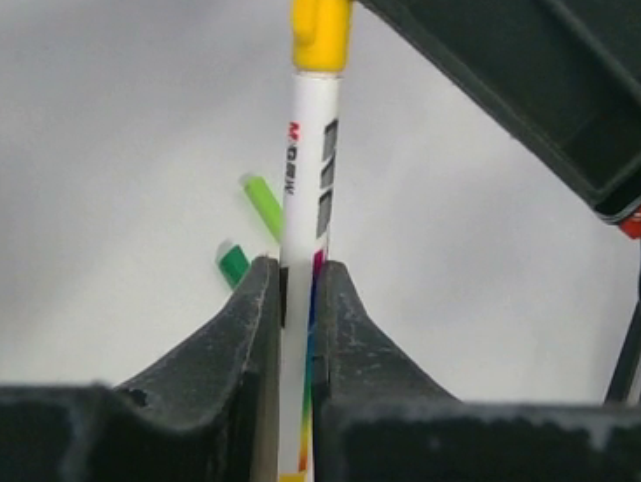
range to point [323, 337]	4.0 inches
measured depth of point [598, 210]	6.0 inches
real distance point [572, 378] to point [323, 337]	16.5 inches
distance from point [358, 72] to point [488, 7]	14.2 inches
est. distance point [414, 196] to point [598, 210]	12.3 inches
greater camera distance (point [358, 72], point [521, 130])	Point [358, 72]
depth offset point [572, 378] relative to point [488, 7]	13.6 inches
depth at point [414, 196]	18.2 inches
